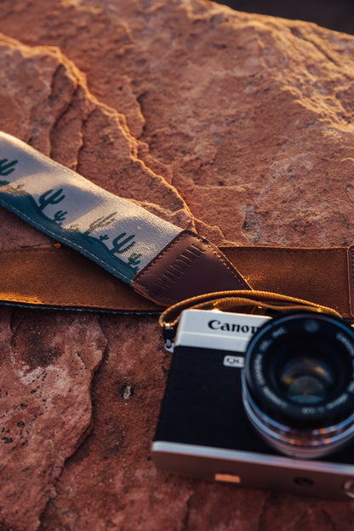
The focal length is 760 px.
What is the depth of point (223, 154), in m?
0.502
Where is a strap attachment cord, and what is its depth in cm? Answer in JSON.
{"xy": [240, 305], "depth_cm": 39.0}
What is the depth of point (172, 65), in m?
0.565
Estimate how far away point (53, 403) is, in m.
0.395
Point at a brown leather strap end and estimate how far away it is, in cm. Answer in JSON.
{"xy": [187, 271], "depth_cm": 42.7}
